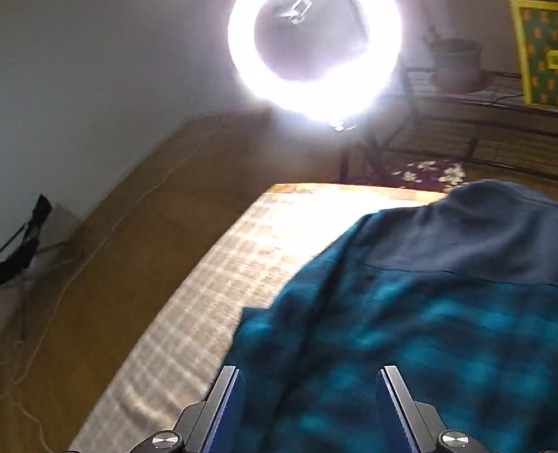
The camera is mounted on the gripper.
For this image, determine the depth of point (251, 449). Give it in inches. Point (251, 449) sits about 10.5 inches away.
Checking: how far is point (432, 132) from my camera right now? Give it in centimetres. Around 100.1 centimetres.
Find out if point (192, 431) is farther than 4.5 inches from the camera no
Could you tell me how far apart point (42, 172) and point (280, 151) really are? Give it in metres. 1.688 metres
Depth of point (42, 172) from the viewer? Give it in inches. About 75.2 inches.
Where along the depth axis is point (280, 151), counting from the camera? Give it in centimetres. Somewhere near 144.3 centimetres.
